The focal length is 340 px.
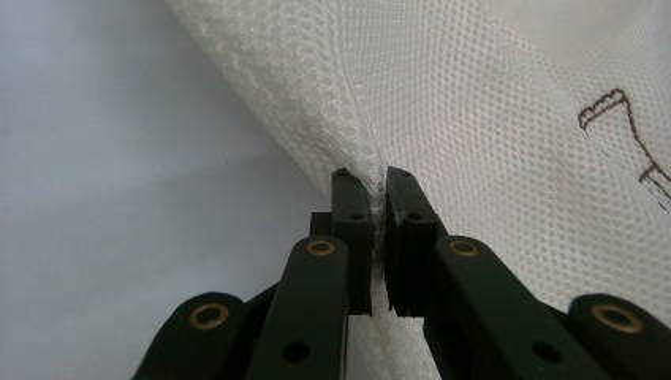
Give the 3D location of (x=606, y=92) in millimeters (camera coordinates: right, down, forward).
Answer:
(182, -66, 229)

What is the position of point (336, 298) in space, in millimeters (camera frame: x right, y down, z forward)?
(0, 20, 62)

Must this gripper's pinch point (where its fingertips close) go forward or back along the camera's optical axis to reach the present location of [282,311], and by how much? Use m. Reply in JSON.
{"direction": "back", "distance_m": 0.052}

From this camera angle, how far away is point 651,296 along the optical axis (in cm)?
17.5

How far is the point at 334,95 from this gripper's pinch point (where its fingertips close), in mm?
35

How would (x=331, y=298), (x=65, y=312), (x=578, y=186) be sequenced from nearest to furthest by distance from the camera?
(x=331, y=298)
(x=65, y=312)
(x=578, y=186)

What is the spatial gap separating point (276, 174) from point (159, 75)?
6.8 cm

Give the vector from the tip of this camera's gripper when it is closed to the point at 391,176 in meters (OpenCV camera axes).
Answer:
(0.009, -0.006, 0.001)

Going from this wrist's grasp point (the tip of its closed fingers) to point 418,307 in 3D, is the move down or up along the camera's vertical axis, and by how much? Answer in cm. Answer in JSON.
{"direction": "down", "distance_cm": 2.8}

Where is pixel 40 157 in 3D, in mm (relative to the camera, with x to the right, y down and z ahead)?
(-111, -12, 128)

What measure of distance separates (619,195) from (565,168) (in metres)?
0.03

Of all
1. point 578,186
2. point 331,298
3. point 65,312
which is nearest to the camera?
point 331,298

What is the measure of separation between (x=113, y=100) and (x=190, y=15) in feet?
0.16

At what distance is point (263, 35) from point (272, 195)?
64 mm

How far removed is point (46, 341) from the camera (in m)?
0.11

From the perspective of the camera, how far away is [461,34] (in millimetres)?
197

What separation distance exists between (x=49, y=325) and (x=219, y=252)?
0.06 m

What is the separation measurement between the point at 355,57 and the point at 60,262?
151 mm

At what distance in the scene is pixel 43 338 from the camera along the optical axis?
113mm

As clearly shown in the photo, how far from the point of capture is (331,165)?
4.94 inches

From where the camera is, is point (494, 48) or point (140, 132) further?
point (494, 48)

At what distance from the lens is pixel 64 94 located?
0.449ft

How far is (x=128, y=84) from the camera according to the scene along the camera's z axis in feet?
0.48

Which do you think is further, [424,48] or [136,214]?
[424,48]

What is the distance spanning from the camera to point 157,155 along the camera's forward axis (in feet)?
0.46

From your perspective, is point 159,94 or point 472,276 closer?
point 472,276

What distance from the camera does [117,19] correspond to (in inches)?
5.93
